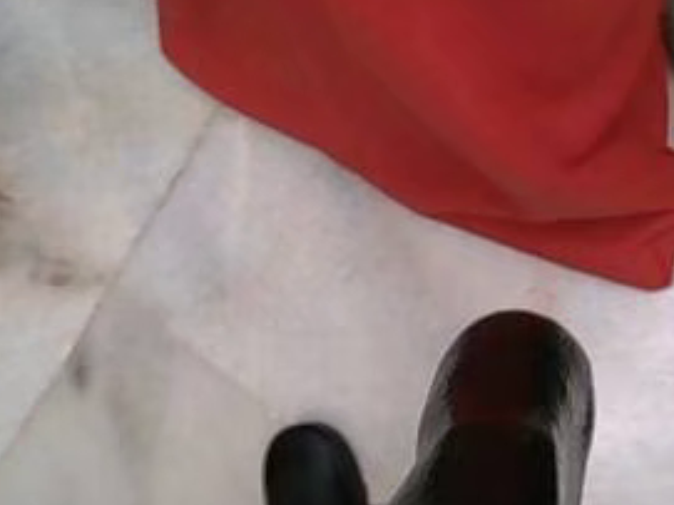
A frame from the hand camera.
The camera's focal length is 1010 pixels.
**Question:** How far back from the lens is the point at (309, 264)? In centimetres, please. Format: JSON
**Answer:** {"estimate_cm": 70.4}

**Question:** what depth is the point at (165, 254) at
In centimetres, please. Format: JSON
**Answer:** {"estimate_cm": 75.1}

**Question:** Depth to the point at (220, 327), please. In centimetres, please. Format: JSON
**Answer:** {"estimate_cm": 72.8}

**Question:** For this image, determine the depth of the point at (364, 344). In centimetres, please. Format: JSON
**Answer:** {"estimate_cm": 68.3}

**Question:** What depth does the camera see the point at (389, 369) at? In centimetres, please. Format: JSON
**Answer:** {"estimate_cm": 67.4}

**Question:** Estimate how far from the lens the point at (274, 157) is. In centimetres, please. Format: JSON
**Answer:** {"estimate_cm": 72.1}

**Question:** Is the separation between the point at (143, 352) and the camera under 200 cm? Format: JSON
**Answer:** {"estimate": true}

